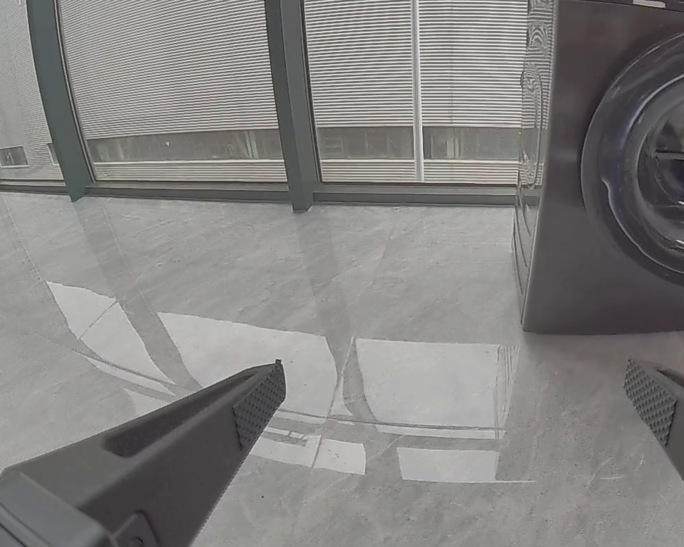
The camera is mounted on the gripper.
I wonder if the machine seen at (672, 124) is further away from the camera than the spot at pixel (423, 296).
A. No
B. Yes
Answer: A
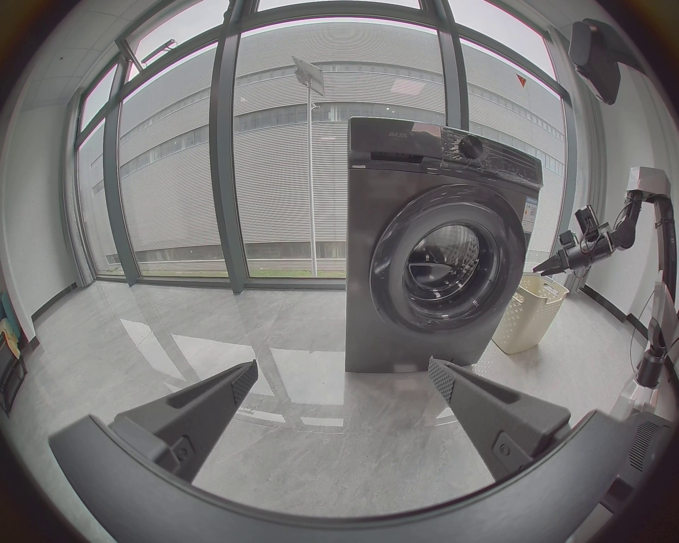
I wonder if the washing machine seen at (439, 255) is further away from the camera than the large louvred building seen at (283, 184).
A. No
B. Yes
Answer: A
